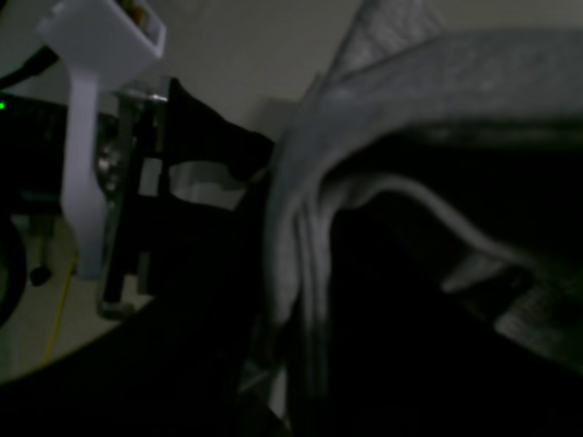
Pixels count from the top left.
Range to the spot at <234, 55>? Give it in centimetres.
25 centimetres
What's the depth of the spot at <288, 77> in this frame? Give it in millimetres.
236 millimetres
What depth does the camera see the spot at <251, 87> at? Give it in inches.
10 inches
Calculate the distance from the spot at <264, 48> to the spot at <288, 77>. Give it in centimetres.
3 centimetres
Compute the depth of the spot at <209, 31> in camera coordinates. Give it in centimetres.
26 centimetres
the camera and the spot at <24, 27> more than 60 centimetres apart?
nope
